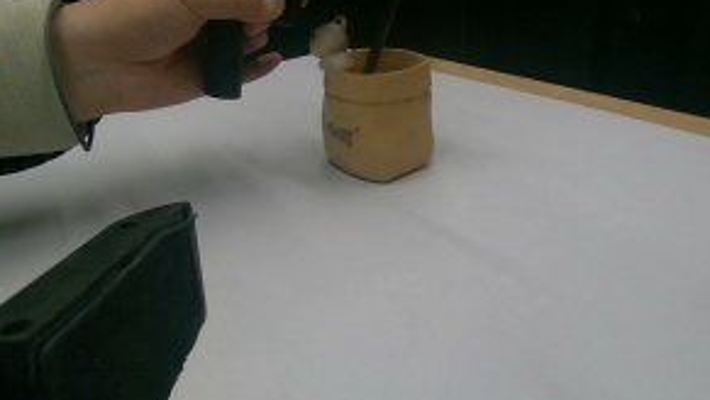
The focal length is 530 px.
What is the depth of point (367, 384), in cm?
21.2
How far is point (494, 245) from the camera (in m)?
0.298
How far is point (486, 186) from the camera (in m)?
0.360
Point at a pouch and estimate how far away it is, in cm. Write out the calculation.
Position in the image: (379, 115)
Edges: (323, 115), (433, 115)
Size in the image = 433 - 323 = 110 px
True size ≈ 7.7 cm
Depth = focal length × true size / size in the image = 530 × 7.7 / 110 = 37.1 cm
